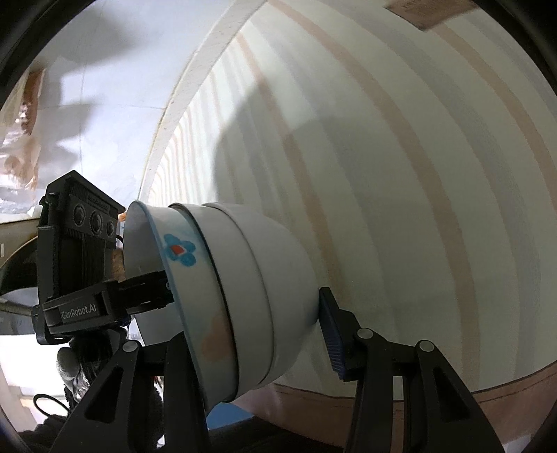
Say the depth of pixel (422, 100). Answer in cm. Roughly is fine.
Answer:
9 centimetres
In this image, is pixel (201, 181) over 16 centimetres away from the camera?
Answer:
yes
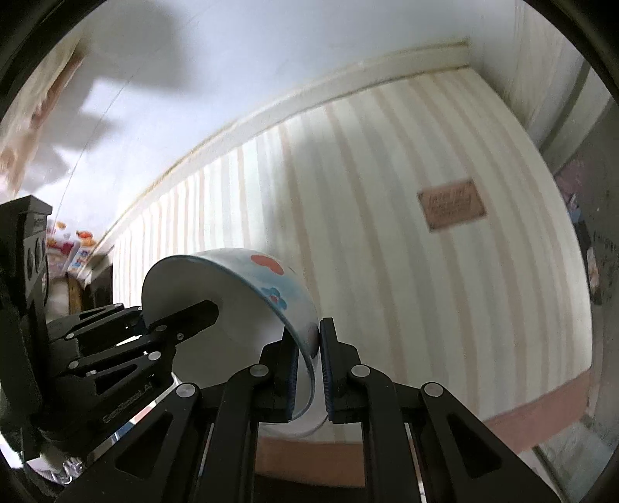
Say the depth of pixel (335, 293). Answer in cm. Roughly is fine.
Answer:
27 centimetres
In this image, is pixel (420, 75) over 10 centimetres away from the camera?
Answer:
yes
